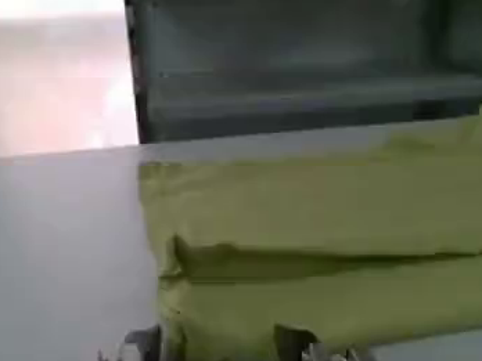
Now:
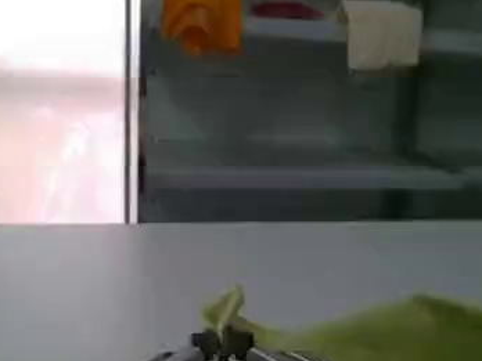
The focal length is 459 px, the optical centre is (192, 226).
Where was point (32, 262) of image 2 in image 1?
out of view
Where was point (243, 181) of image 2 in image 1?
[249, 108]
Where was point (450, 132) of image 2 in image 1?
out of view
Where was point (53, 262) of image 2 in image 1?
[8, 187]
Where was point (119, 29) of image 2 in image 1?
out of view
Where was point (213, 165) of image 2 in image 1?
[219, 94]
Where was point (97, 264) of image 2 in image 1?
[51, 186]
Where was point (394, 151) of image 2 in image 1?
[423, 63]
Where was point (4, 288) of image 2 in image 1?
out of view
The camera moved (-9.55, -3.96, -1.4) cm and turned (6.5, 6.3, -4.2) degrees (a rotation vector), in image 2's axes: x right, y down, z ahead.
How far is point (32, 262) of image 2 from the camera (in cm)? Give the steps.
In image 1: out of view, so can't triangulate
Depth by eye ≈ 45.5 cm
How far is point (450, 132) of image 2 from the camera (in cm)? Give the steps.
In image 1: out of view, so can't triangulate
Depth by eye ≈ 159.0 cm
